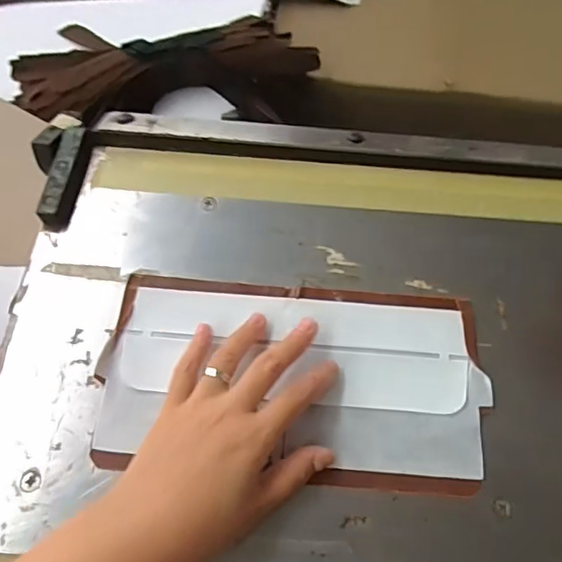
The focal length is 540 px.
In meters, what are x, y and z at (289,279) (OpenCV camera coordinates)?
(0.006, -0.001, 0.367)

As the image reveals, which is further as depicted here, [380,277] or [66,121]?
[66,121]

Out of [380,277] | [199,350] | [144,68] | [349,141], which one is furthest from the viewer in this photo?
[144,68]

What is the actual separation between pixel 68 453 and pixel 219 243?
0.166 metres

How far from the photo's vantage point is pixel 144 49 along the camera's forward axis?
22.57 inches

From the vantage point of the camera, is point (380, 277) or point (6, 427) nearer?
point (6, 427)

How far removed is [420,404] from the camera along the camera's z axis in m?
0.329

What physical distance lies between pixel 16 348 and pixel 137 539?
156 millimetres

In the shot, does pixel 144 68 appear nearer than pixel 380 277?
No

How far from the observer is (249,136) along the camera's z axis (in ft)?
1.363

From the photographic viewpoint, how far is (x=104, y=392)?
0.328 m

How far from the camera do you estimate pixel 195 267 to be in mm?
377

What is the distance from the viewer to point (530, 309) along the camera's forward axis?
1.194 ft

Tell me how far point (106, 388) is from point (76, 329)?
4.7 cm

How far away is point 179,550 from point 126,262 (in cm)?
19.5

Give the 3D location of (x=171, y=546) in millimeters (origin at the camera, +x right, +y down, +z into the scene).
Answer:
(-52, 126, 255)

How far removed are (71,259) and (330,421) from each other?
20.9 cm

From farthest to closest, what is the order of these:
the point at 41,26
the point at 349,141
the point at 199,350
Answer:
the point at 41,26 → the point at 349,141 → the point at 199,350

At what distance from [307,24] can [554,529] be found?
24.24 inches

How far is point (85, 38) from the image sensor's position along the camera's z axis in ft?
2.187

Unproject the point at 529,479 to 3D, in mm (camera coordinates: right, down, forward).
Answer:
(144, 115, 312)

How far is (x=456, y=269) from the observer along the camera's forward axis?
1.229ft

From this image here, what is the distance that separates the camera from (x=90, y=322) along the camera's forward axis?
351mm
